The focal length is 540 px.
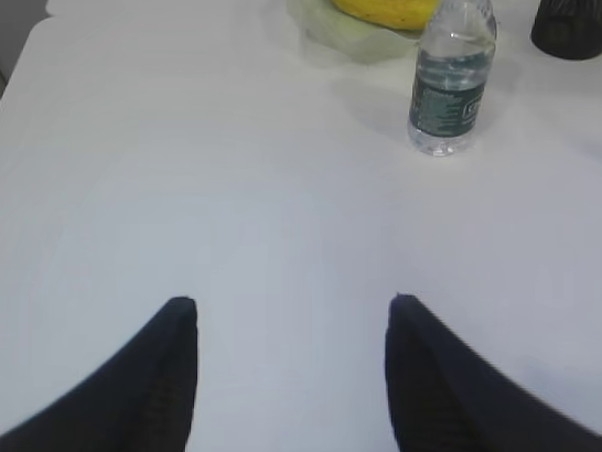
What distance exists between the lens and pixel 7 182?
1.717ft

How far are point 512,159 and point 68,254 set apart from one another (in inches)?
16.16

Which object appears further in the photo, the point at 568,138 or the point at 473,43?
the point at 568,138

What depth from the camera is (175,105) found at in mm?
586

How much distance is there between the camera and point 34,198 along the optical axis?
50.9 cm

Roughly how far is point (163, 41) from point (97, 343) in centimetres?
40.5

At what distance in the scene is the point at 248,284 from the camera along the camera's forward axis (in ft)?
1.448

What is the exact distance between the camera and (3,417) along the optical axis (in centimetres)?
38.3

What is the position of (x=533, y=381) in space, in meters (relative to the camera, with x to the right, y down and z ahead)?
(0.158, 0.106, 0.387)

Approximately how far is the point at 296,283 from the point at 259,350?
6.2 centimetres

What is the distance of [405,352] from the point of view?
0.106 m

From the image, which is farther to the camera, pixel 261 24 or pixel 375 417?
pixel 261 24

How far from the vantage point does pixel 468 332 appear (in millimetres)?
410

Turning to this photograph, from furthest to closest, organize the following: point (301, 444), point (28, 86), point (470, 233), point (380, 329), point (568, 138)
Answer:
1. point (28, 86)
2. point (568, 138)
3. point (470, 233)
4. point (380, 329)
5. point (301, 444)

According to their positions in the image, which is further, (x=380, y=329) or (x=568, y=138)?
(x=568, y=138)

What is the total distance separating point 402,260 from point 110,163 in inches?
11.79

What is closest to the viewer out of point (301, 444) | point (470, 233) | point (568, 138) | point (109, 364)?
point (109, 364)

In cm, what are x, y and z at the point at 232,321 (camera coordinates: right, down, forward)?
(-5.3, 7.3, 42.2)

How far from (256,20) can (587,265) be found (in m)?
0.473

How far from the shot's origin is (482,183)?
0.499 meters

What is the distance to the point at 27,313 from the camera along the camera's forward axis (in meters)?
0.433

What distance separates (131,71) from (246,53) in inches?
5.41

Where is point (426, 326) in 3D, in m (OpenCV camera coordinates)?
(0.023, 0.019, 0.104)
